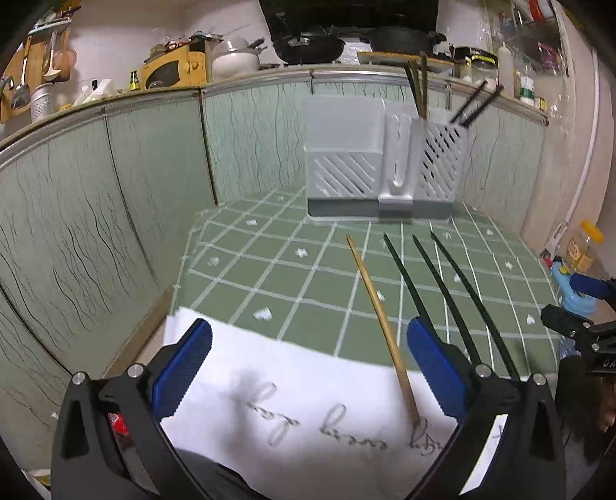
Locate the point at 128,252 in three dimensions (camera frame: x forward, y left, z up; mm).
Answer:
(554, 534, 10)

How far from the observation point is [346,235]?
0.308 metres

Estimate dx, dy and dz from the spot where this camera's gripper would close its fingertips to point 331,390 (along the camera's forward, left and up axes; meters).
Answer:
(0.018, -0.016, -0.061)

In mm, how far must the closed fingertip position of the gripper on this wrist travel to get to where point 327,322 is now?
74

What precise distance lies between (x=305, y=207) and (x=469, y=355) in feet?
1.038

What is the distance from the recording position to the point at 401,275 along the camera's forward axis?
0.799 feet

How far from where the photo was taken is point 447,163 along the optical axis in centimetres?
27.7

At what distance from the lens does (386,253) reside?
276 mm

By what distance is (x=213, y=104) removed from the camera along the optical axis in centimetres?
71.3

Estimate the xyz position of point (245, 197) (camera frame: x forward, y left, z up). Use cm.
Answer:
(42.7, 11.9, 11.1)

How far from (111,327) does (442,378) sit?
771mm

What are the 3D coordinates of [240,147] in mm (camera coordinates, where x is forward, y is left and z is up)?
(804, 256, 411)

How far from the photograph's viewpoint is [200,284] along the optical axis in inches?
9.47

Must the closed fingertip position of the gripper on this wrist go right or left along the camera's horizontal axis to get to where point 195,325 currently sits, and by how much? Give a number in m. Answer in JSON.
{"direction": "left", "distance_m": 0.052}

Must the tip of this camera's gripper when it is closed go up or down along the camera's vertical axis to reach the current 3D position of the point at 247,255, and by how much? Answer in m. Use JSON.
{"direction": "up", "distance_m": 0.036}

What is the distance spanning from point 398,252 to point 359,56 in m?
0.875

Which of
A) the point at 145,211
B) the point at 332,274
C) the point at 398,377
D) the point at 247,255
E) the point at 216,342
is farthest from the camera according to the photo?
the point at 145,211

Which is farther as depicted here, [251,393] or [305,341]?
[305,341]

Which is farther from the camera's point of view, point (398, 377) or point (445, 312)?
point (445, 312)

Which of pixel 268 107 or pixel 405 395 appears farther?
pixel 268 107

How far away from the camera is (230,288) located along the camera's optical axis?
23.6 cm

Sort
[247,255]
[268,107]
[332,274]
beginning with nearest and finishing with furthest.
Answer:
[332,274], [247,255], [268,107]

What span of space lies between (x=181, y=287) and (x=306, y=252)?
0.156m

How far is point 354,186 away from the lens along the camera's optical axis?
12.10 inches

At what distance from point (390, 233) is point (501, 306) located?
179 millimetres

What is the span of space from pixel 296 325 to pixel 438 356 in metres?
0.139

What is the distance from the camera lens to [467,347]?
0.533 ft
